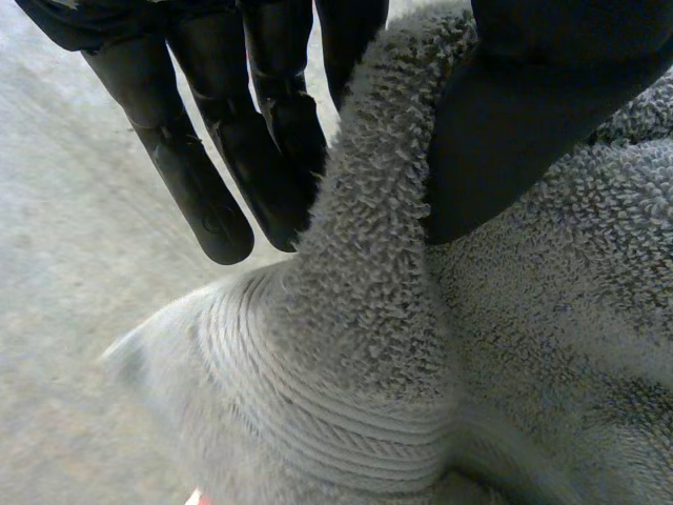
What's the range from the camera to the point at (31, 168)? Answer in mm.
554
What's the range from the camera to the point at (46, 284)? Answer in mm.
548
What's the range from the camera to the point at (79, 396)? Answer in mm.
550
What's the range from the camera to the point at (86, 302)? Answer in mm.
566
